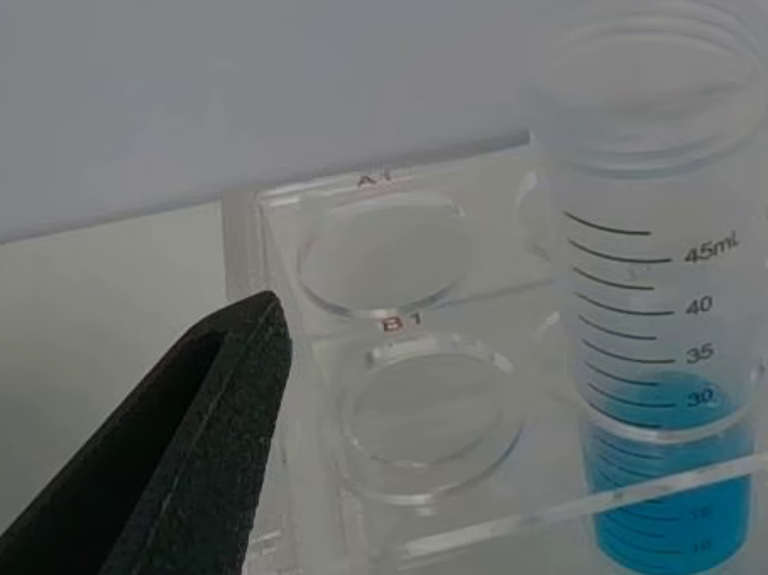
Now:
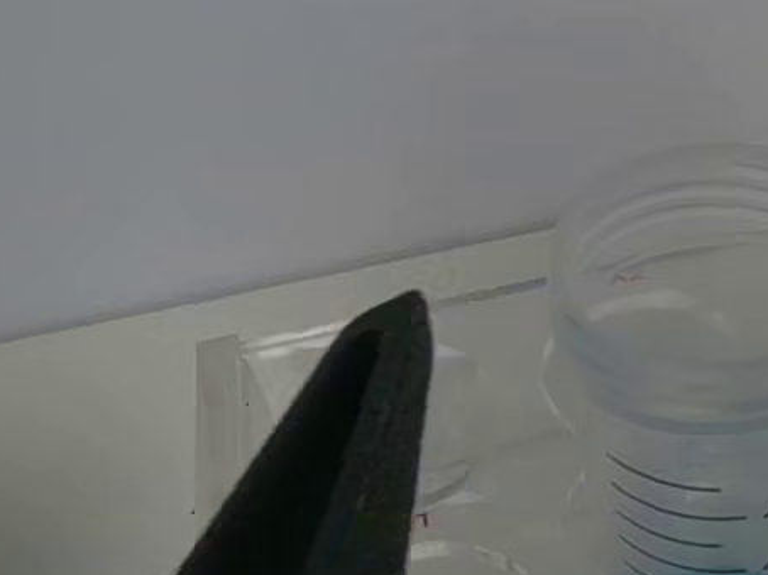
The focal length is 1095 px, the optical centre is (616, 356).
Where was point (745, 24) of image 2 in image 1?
out of view
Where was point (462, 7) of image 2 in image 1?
out of view
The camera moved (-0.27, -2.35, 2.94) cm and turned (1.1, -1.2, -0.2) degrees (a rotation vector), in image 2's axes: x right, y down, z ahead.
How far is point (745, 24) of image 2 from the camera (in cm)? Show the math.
In image 1: out of view, so can't triangulate
Depth ≈ 26.2 cm
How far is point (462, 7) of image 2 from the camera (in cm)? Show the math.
In image 1: out of view, so can't triangulate
Depth ≈ 24.0 cm
